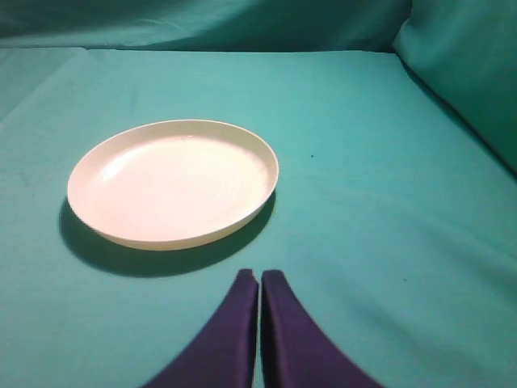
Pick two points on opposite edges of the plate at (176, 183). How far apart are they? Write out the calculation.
True span ≈ 17.9 cm
Edges: (68, 192), (277, 177)
Span in the image = sqrt((277 - 68)^2 + (192 - 177)^2) = 210 px
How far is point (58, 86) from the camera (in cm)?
55.9
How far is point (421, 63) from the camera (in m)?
0.55
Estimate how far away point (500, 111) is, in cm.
39.2
